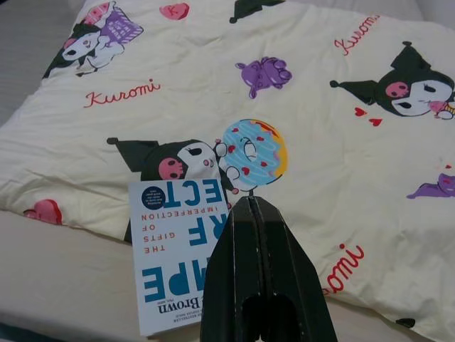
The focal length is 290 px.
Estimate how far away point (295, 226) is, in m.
0.427
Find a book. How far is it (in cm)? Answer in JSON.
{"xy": [174, 249], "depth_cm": 39.7}
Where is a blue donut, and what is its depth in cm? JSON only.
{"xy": [252, 152], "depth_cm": 49.3}
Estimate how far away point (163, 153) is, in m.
0.479
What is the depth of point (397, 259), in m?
0.390
